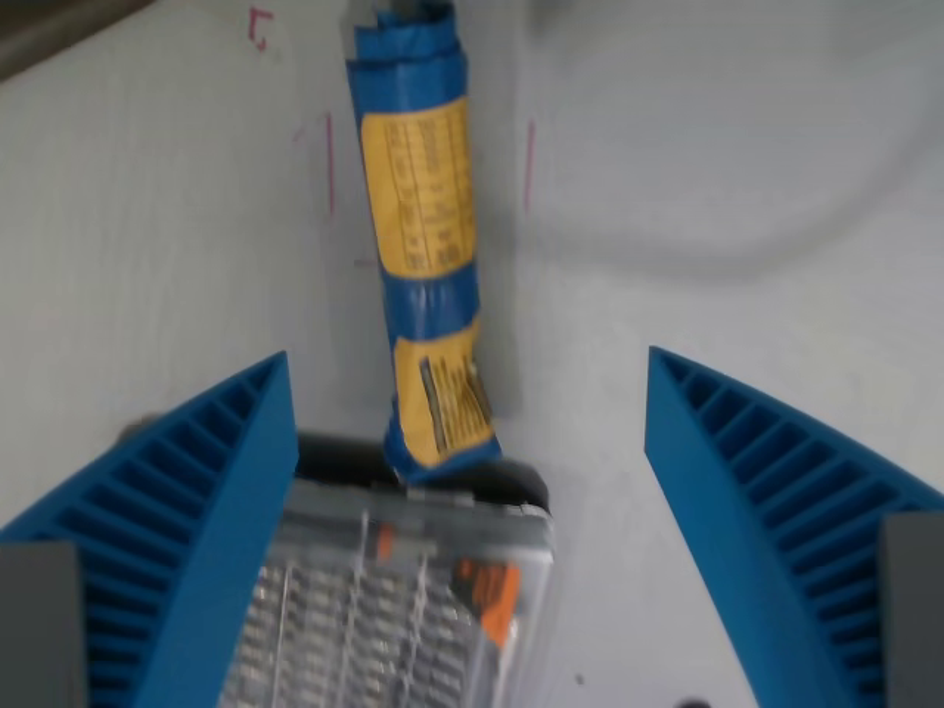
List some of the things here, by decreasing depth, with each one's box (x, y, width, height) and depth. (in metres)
clear plastic container: [220, 481, 333, 227], 0.343 m
blue and yellow packet: [348, 3, 152, 478], 0.248 m

